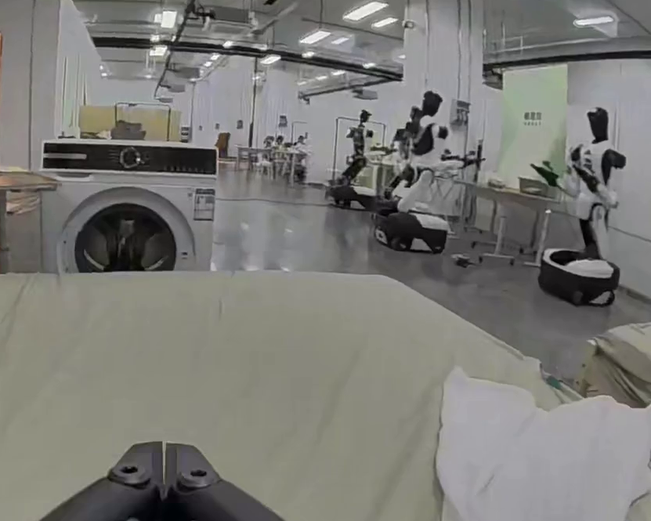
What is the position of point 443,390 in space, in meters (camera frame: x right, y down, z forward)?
(0.172, 0.175, 0.607)

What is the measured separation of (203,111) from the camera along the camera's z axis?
273.46 inches

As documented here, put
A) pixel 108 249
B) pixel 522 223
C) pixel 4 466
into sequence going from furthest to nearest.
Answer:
pixel 522 223 → pixel 108 249 → pixel 4 466

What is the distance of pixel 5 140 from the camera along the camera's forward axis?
484.4 centimetres

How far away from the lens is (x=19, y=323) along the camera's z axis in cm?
55.8

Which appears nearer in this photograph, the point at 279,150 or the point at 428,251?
the point at 428,251

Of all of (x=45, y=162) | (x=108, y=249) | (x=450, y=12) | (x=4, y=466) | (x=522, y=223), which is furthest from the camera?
(x=450, y=12)

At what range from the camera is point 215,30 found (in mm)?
7034

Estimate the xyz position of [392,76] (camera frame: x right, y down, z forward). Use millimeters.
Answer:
(1296, -3065, 7336)

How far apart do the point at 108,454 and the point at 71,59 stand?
23.596 feet

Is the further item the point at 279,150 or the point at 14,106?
the point at 279,150

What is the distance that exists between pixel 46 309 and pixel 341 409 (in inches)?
19.69

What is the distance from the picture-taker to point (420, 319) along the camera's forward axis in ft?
2.915

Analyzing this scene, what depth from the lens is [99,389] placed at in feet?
1.508

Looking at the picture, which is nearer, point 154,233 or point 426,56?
point 154,233

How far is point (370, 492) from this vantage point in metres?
0.400

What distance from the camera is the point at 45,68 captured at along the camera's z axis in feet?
15.909

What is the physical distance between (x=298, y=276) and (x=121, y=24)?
7.686 metres

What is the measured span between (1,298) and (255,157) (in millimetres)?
6802

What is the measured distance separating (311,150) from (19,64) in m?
4.839

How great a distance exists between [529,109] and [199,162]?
462.4 cm

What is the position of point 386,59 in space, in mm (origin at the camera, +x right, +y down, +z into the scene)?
(1340, -3645, 7925)

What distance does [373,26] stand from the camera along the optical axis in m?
7.682
